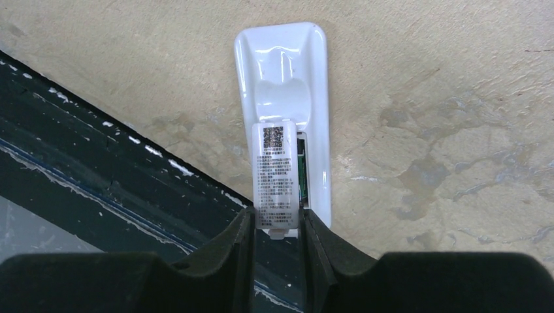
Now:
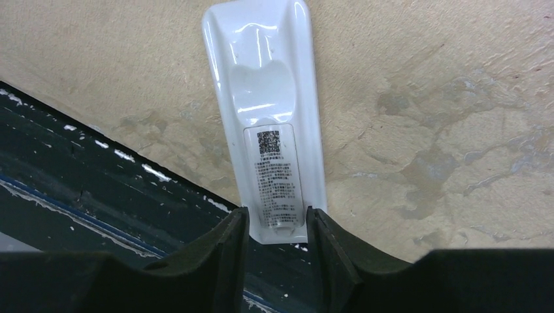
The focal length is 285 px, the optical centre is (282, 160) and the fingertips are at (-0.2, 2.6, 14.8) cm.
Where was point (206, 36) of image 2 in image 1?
[237, 54]
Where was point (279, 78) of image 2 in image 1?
[297, 93]
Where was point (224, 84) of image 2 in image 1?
[249, 95]
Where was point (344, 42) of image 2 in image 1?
[354, 62]
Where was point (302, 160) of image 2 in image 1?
[312, 164]
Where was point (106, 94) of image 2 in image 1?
[142, 96]
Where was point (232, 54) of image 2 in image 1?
[260, 71]
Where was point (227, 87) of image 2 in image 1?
[251, 98]
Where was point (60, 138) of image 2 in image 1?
[98, 133]
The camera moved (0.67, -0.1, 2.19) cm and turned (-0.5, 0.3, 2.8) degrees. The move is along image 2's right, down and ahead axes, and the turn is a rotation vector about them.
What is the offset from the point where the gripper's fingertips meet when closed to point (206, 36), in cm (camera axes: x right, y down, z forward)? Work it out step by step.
Same point in image 1: (237, 54)
Lens distortion: small
With the camera's turn undone = (237, 54) rotated by (0.5, -0.3, -2.8) degrees = (230, 53)
Parallax in x = 230 - 206 = 24 px
Pixels from centre = 230 - 282 = -52 px
Depth = (focal length * move right - pixels from centre * move ahead) / parallax = (285 * 0.67 - (-52) * 2.19) / 24 = (190.95 - (-113.88)) / 24 = 304.83 / 24 = 12.7 cm
Right of the camera = (x - centre x) * depth / focal length = (206 - 282) * 12.7 / 285 = -3.4 cm
Down from the camera = (y - centre y) * depth / focal length = (36 - 160) * 12.7 / 285 = -5.5 cm
Offset = (right, down, depth) - fingertips = (-3.4, -5.5, 12.7) - (-0.2, 2.6, 14.8) = (-3.2, -8.1, -2.1) cm
Would the fingertips close on that exact spot? no
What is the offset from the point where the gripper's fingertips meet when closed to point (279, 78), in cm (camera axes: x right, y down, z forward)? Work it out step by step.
Same point in image 1: (297, 93)
Lens distortion: small
With the camera's turn undone = (297, 93) rotated by (0.5, -0.3, -2.8) degrees = (292, 90)
Parallax in x = 292 - 279 = 13 px
Pixels from centre = 292 - 282 = 10 px
Depth = (focal length * move right - pixels from centre * move ahead) / parallax = (285 * 0.67 - 10 * 2.19) / 13 = (190.95 - 21.9) / 13 = 169.05 / 13 = 13.0 cm
Right of the camera = (x - centre x) * depth / focal length = (279 - 282) * 13.0 / 285 = -0.1 cm
Down from the camera = (y - centre y) * depth / focal length = (78 - 160) * 13.0 / 285 = -3.7 cm
Offset = (right, down, depth) - fingertips = (-0.1, -3.7, 13.0) - (-0.2, 2.6, 14.8) = (0.1, -6.3, -1.8) cm
Would the fingertips close on that exact spot? no
